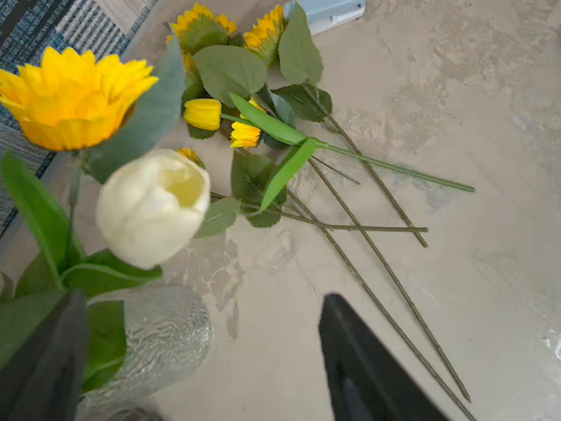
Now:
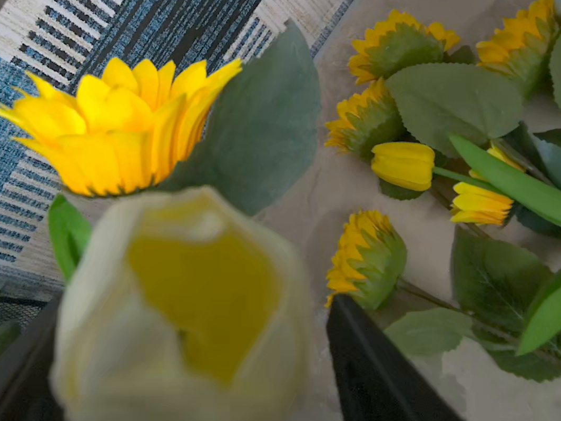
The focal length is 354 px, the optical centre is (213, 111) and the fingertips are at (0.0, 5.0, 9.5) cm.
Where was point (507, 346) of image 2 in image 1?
[256, 212]
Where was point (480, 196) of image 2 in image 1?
[245, 129]
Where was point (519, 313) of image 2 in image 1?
[261, 192]
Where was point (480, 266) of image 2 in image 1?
[245, 172]
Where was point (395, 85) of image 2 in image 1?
[198, 59]
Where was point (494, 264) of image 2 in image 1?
[252, 169]
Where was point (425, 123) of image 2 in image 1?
[216, 85]
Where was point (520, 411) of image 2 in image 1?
[262, 245]
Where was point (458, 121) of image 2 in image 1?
[234, 84]
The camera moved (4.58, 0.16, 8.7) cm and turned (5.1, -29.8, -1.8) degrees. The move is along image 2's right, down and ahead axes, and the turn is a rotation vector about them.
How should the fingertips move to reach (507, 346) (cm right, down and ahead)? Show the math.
Match in image 1: (256, 212)
Lens distortion: small
With the camera's turn undone = (256, 212) rotated by (-5.1, 29.8, 1.8) degrees = (478, 282)
Parallax in y = 282 − 346 = -64 px
Pixels from centre = 282 − 111 = 171 px
Depth = (focal length × move down − pixels from centre × move ahead) ÷ parallax = (354 × 0.16 − 171 × 8.7) ÷ (-64) = (56.64 − 1487.7) ÷ (-64) = -1431.06 ÷ (-64) = 22.4 cm
Right of the camera ≈ 18.7 cm
Down from the camera ≈ 14.0 cm
Offset = (right, down, depth) − fingertips = (18.7, 14.0, 22.4) − (0.0, 5.0, 9.5) = (18.7, 9.0, 12.9) cm
If I closed now, would that point be between the fingertips? no
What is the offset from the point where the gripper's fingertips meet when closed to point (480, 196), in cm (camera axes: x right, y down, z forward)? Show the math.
Match in image 1: (245, 129)
Lens distortion: small, but non-square pixels can throw off triangulation
Depth by eye ≈ 25.3 cm
Right of the camera ≈ 19.2 cm
Down from the camera ≈ 5.7 cm
Offset = (right, down, depth) − fingertips = (19.2, 5.7, 25.3) − (0.0, 5.0, 9.5) = (19.2, 0.7, 15.8) cm
If I closed now, would that point be between the fingertips? no
